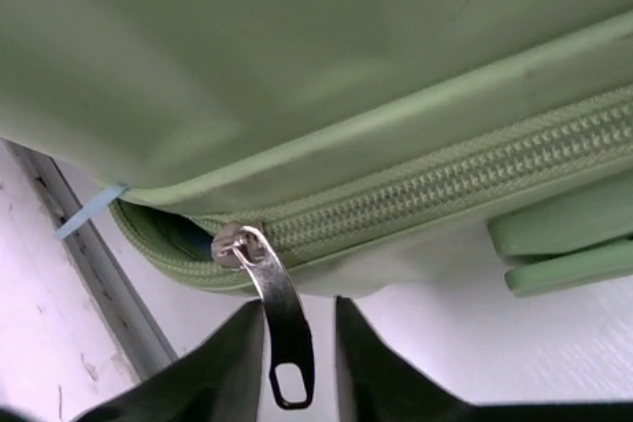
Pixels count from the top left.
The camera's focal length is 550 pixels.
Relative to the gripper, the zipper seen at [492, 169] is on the right.
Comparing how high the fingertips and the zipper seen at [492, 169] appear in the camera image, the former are lower.
